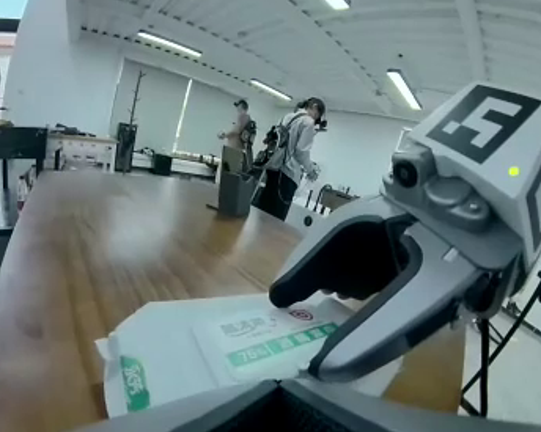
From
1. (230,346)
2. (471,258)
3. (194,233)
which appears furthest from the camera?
(194,233)

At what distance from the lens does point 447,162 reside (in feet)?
0.367

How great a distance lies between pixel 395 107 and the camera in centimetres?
422.8

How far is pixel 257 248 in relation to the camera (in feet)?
1.366

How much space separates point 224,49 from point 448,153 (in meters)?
5.178

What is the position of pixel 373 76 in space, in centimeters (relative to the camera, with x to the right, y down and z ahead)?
(166.3, -234.9, 358.0)

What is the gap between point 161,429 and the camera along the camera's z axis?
2.03 inches

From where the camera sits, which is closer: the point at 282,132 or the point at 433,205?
the point at 433,205

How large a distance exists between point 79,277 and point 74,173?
23.93 inches

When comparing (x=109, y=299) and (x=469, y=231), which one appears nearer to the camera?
(x=469, y=231)

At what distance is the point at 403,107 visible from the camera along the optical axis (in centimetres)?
421.0

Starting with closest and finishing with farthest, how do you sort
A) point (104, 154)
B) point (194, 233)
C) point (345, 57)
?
point (194, 233), point (345, 57), point (104, 154)

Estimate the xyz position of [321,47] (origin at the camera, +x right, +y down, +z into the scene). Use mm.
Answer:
(724, -2456, 3149)

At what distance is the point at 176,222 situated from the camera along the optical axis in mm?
435

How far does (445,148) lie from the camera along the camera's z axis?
0.370ft

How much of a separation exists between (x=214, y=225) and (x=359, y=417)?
449 millimetres

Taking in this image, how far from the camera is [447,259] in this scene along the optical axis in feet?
0.322

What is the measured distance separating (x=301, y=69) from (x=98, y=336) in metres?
5.121

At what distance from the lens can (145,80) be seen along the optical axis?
15.833 feet

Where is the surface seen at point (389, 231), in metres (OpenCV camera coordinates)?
(0.076, 0.008, 0.144)

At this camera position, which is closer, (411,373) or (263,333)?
(263,333)

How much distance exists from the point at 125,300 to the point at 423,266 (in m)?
0.231

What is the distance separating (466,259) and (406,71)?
4127 millimetres
